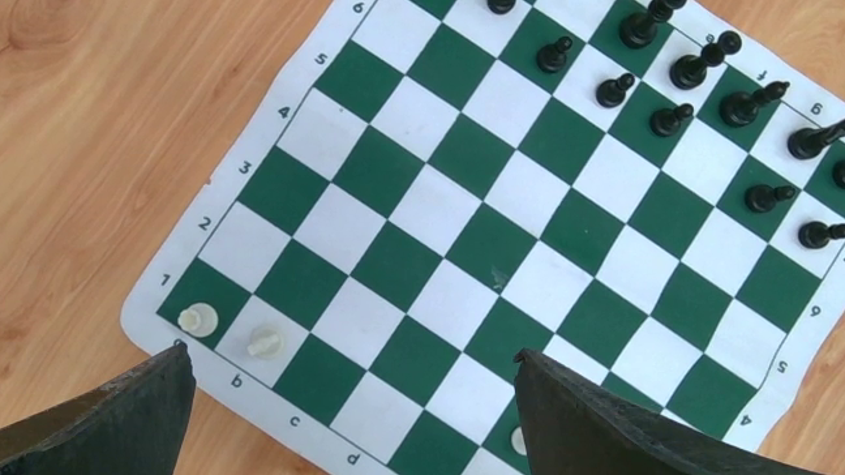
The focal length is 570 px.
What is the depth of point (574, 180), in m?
0.313
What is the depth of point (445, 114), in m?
0.312
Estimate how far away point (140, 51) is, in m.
0.308
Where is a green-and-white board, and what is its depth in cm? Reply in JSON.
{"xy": [444, 218], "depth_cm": 30.9}
